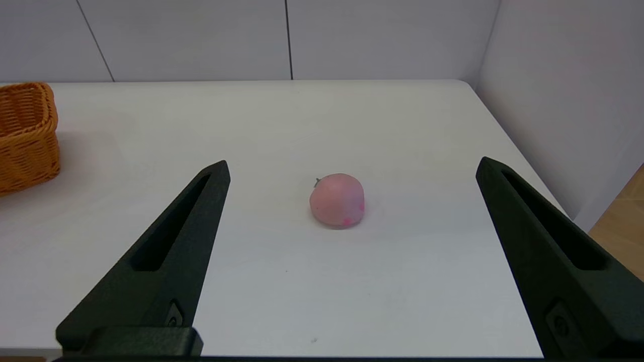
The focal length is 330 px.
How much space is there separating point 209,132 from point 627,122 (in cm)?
54.4

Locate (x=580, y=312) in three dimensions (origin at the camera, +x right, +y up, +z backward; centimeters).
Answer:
(5.6, -2.8, -7.0)

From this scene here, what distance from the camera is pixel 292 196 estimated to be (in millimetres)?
408

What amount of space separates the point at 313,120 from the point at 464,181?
0.264 meters

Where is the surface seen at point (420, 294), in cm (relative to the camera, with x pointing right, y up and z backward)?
(8.9, -10.4, -29.8)

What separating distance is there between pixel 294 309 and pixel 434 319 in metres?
0.123

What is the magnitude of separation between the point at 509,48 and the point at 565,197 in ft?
0.910

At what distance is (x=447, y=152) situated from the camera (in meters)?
0.468

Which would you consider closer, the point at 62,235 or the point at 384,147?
the point at 62,235

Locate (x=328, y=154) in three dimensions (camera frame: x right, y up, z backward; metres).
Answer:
(0.008, 0.039, -0.475)

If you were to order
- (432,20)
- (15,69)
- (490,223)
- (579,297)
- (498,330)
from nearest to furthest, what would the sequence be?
(579,297), (498,330), (490,223), (432,20), (15,69)

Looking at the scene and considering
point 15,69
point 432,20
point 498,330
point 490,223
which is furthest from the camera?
point 15,69

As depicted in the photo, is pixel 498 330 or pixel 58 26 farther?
pixel 58 26

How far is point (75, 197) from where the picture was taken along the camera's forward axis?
1.384 ft

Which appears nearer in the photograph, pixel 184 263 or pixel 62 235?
pixel 184 263

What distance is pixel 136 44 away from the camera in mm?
661

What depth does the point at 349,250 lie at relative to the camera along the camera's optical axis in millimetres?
339

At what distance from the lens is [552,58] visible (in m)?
0.442

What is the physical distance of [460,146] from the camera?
1.576ft

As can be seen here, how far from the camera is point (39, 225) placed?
1.263 feet

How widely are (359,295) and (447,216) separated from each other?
146 mm

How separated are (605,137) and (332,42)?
0.464 metres

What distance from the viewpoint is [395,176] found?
0.430 m
